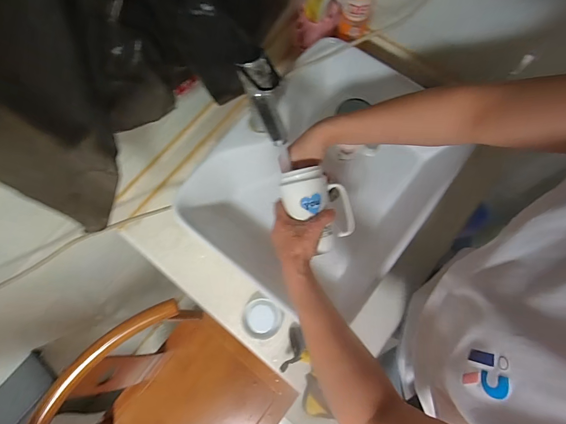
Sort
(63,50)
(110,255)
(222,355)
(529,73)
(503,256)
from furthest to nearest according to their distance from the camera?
(110,255) → (222,355) → (529,73) → (63,50) → (503,256)

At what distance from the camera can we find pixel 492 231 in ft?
2.787

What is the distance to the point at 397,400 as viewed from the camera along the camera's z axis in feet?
1.181

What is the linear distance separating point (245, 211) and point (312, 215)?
217 mm

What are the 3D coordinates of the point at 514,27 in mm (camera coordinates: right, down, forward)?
(381, -305, 558)

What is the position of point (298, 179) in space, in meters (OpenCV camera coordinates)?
(0.023, -0.048, 0.507)

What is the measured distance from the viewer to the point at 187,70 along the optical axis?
1.809 ft

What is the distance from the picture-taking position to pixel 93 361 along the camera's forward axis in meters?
0.643

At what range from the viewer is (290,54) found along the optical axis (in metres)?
0.861

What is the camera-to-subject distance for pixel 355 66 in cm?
66.9

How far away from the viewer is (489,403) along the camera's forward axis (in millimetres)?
236

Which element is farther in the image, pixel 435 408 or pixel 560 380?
pixel 435 408

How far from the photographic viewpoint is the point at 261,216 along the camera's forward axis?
694mm

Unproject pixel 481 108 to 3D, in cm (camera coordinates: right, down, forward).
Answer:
(23.4, -12.1, 39.7)

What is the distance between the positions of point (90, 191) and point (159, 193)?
0.750ft

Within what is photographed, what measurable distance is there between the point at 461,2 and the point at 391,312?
1.790 ft

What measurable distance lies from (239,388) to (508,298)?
0.852 m

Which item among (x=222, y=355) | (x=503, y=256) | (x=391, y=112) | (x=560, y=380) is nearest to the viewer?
(x=560, y=380)

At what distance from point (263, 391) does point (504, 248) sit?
82.5cm

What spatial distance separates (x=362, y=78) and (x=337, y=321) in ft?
1.590

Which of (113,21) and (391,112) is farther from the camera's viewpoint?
(391,112)

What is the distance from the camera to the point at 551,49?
0.553 meters

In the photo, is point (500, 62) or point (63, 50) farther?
point (500, 62)
